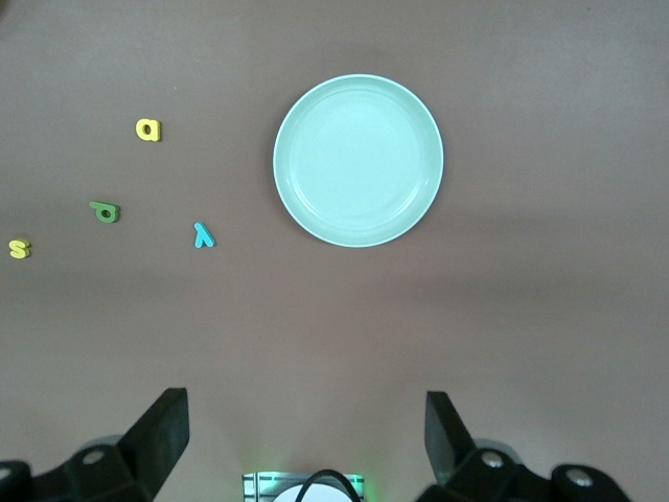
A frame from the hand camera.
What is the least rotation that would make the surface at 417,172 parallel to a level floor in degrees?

22

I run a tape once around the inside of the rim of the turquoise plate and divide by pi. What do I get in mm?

187

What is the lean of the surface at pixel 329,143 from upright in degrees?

88

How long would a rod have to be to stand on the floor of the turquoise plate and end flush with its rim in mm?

19

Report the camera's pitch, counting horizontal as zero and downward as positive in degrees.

72

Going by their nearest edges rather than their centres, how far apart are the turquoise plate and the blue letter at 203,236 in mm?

108

